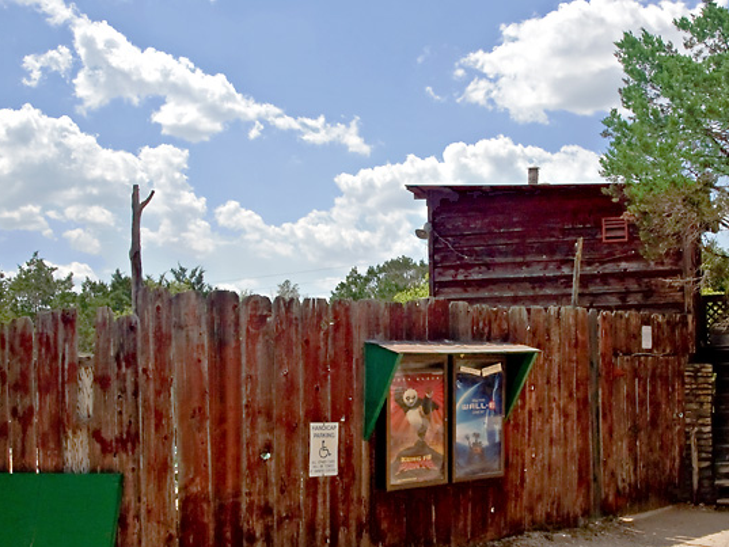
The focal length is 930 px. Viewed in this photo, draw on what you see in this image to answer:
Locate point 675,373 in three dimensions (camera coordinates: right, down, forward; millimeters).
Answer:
(4626, 1492, 13514)

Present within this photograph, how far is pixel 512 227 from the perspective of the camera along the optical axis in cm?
1941

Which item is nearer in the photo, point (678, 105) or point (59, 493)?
point (59, 493)

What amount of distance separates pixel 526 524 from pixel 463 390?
222 centimetres

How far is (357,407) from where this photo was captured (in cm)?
840

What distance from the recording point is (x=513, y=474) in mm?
10181

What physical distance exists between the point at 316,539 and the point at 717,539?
527cm

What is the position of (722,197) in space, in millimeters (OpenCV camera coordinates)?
(5608, -1193, 14300)

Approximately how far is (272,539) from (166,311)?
2.11m

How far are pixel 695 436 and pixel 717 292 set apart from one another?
7.83 metres

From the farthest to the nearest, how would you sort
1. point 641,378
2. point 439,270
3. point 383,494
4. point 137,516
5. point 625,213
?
point 439,270 > point 625,213 > point 641,378 > point 383,494 > point 137,516

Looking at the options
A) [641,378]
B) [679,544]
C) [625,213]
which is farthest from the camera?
[625,213]

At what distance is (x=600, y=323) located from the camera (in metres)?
11.8

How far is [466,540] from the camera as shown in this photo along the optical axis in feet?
31.1

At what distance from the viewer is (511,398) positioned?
32.2 feet

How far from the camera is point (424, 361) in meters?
8.74

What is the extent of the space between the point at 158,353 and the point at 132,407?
1.46 feet

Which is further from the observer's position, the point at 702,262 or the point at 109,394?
the point at 702,262

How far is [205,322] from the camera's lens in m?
7.38

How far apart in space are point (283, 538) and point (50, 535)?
185cm

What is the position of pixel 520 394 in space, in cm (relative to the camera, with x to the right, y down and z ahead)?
(177, 137, 1036)

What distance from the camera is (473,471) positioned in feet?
30.5

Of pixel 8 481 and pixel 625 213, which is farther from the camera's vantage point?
pixel 625 213
